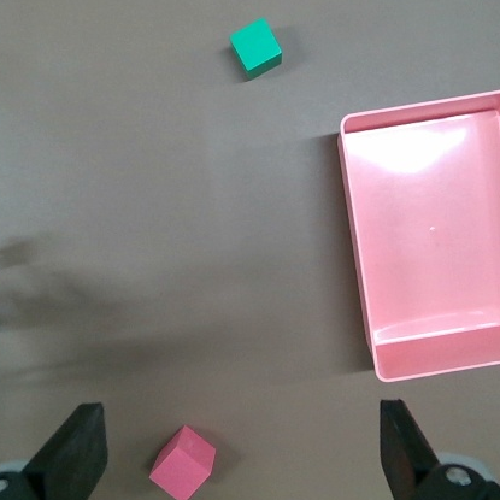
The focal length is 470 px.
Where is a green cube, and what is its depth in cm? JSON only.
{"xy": [259, 52], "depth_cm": 57.0}
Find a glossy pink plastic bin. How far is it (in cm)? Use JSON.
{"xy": [452, 178], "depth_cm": 63.4}
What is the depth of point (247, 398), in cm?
66.9
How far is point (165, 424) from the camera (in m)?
0.674
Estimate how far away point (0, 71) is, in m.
0.619
